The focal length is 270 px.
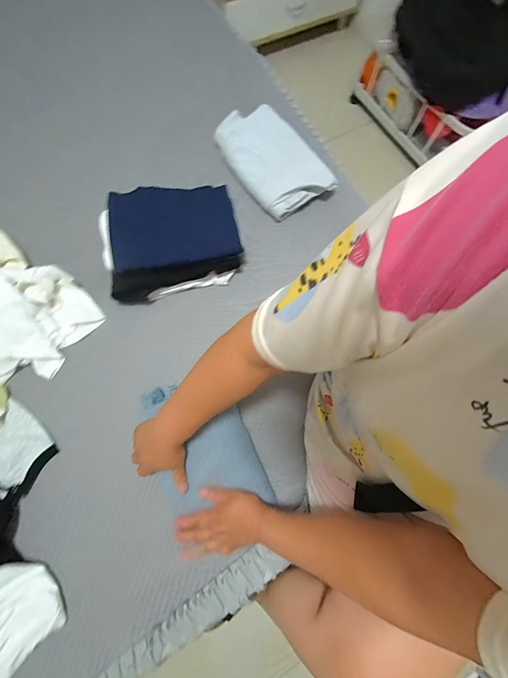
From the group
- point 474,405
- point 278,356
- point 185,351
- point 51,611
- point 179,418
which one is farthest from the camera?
point 185,351

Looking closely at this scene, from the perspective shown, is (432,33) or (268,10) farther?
(268,10)

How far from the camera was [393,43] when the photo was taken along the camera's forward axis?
42.33 inches

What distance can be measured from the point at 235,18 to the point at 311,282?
178.9cm

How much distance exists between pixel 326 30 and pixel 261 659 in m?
2.674

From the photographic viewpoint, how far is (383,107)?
50.39 inches

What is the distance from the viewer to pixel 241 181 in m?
0.653

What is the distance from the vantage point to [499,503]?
0.630 feet

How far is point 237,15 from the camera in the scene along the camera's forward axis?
1.251m

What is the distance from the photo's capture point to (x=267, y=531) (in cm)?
40.1

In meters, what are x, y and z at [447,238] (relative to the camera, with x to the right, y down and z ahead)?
(0.088, -0.046, 0.123)

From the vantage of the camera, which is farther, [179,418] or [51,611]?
[51,611]

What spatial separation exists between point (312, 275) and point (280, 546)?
390 millimetres

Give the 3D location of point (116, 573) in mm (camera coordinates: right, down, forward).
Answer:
(-243, 414, 479)

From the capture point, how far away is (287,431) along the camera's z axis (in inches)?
21.00

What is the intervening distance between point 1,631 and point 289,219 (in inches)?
35.20

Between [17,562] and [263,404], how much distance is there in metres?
0.476

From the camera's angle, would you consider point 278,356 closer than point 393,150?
Yes

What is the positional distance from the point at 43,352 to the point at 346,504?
1.986 ft

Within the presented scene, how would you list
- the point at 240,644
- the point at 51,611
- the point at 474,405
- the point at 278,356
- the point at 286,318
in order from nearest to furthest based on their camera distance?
the point at 474,405
the point at 286,318
the point at 278,356
the point at 51,611
the point at 240,644

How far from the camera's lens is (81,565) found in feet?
1.540

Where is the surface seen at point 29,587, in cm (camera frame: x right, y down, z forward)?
(-36.0, 39.8, 43.5)

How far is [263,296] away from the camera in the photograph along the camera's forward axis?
22.99 inches
